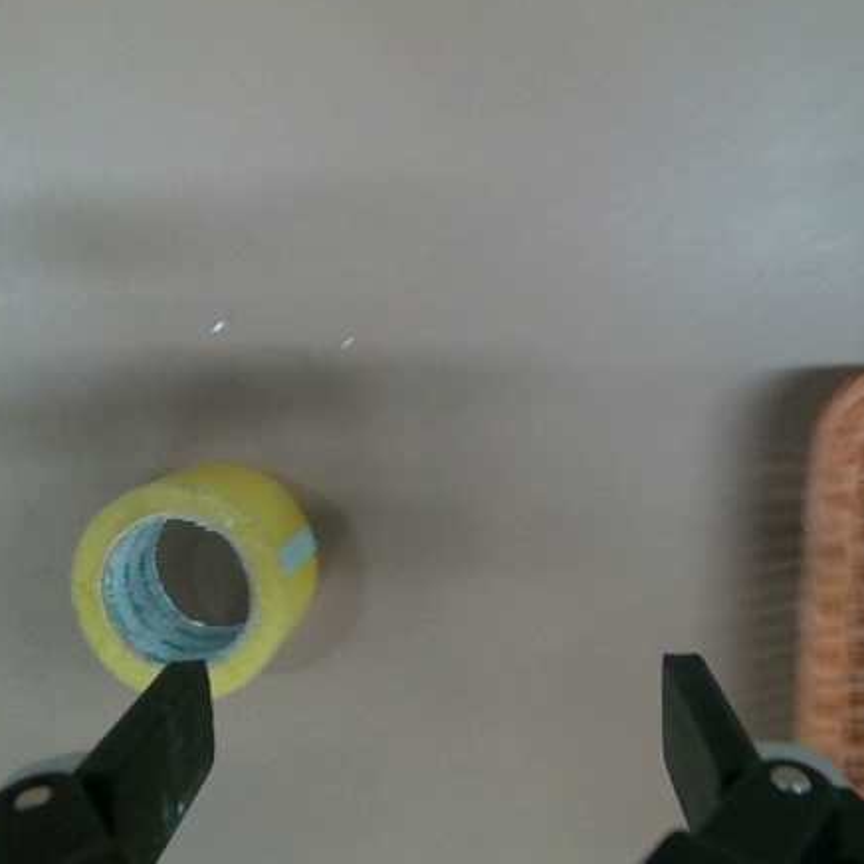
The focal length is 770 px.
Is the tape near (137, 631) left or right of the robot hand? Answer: left
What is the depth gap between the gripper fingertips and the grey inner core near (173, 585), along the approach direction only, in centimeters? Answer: 22.8
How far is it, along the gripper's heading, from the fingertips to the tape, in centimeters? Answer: 19.2
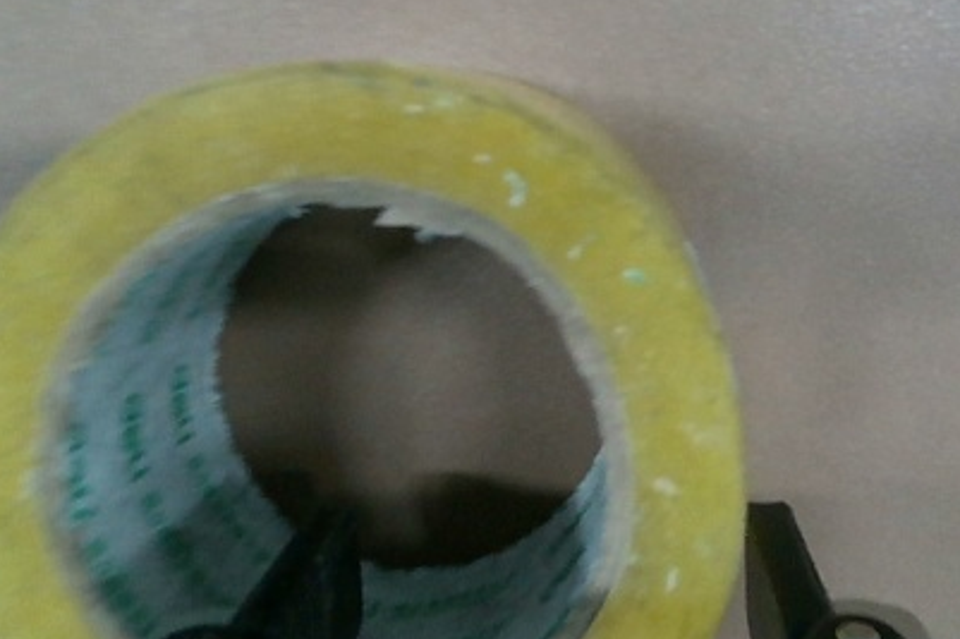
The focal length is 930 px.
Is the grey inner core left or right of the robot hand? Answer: left
